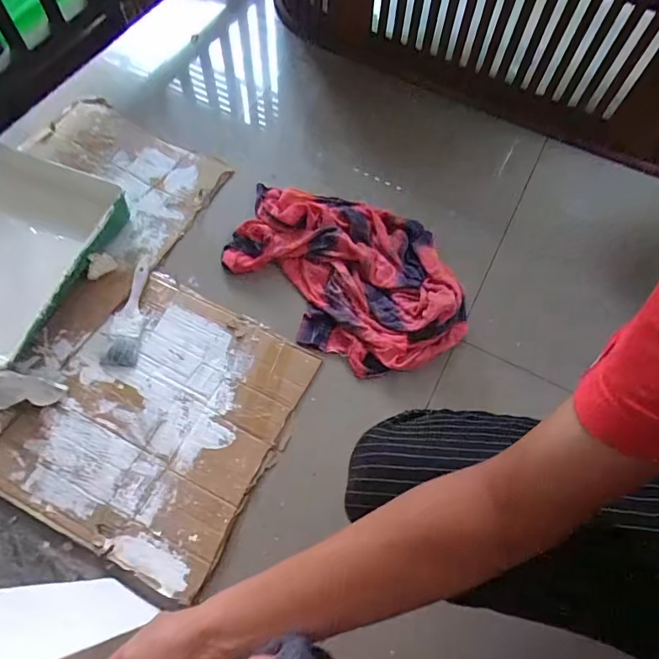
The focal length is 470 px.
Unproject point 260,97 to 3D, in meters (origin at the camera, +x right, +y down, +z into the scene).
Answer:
(-0.201, -0.680, 1.375)

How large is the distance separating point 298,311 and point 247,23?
1032 millimetres

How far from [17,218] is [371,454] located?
76.0 cm

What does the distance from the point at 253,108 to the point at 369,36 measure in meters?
0.49

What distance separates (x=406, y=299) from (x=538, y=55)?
546 mm

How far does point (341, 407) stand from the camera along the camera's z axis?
0.72 meters

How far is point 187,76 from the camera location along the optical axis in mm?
1316

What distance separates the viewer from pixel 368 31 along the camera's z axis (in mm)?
1054

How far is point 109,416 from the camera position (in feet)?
2.30

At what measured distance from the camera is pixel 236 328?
2.542 ft

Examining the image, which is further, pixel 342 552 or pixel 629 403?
pixel 342 552

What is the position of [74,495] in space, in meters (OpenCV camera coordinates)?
(-0.355, 0.231, 0.651)

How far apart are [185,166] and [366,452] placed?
724 millimetres

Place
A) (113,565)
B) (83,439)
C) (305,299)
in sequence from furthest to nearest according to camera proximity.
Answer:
(305,299)
(83,439)
(113,565)

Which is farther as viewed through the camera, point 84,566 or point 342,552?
point 84,566

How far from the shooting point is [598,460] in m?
0.28

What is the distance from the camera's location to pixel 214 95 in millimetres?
1396

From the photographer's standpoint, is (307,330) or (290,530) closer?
(290,530)

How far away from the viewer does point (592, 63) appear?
84.7 centimetres

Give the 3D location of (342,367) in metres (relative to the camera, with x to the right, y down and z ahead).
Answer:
(0.021, 0.062, 0.755)

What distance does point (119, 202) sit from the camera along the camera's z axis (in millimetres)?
812

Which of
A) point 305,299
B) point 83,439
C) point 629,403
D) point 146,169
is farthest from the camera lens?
point 146,169

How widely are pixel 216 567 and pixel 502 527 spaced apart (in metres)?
0.45
